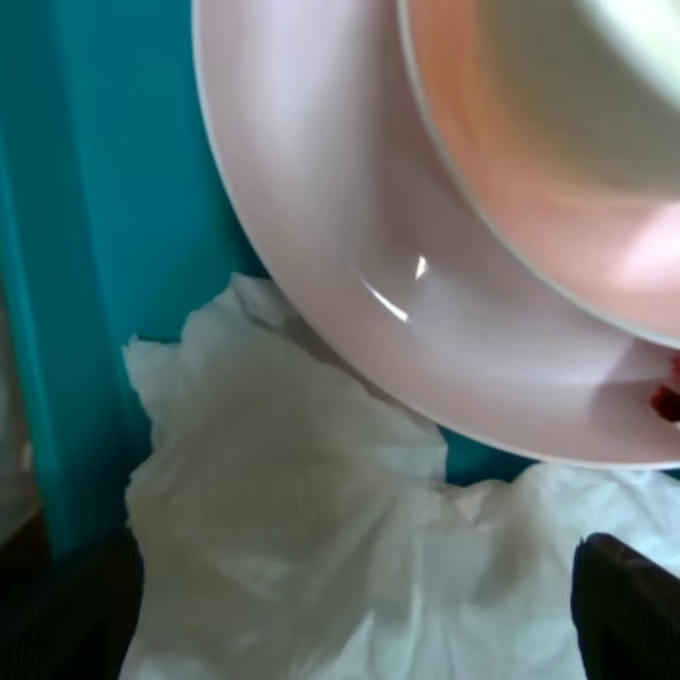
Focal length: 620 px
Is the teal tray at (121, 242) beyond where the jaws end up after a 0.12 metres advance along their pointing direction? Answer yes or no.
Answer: No.
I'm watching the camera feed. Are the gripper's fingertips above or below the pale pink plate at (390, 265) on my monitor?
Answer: In the photo, the gripper's fingertips are below the pale pink plate at (390, 265).
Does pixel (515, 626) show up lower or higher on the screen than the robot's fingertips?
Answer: In the image, pixel (515, 626) appears lower than the robot's fingertips.
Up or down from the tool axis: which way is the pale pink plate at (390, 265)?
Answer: For pointing at the pale pink plate at (390, 265), the required vertical shift in gripper coordinates is up.
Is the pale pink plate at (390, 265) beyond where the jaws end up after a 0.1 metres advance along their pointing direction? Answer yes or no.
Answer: No.
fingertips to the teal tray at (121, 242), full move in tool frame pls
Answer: The hand-frame displacement from the fingertips to the teal tray at (121, 242) is 5.7 centimetres to the left, 2.9 centimetres up and 7.2 centimetres forward.
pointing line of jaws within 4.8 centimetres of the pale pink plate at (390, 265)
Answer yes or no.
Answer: Yes.
